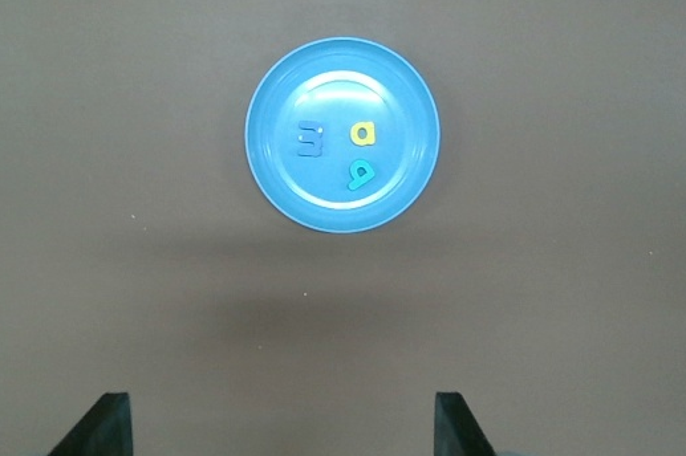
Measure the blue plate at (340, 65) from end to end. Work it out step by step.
Real span ~ 19.8 cm
Endpoints: (342, 37), (342, 232)
Span in pixels = 232 - 37 = 195 px
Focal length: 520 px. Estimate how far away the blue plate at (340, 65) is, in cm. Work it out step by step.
Distance from the camera = focal length * real span / span in pixels = 520 * 19.8 / 195 = 52.8 cm
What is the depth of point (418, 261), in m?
0.571
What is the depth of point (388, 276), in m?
0.574
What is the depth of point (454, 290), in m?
0.577
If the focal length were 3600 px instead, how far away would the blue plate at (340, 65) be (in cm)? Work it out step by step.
Distance from the camera = focal length * real span / span in pixels = 3600 * 19.8 / 195 = 365.5 cm
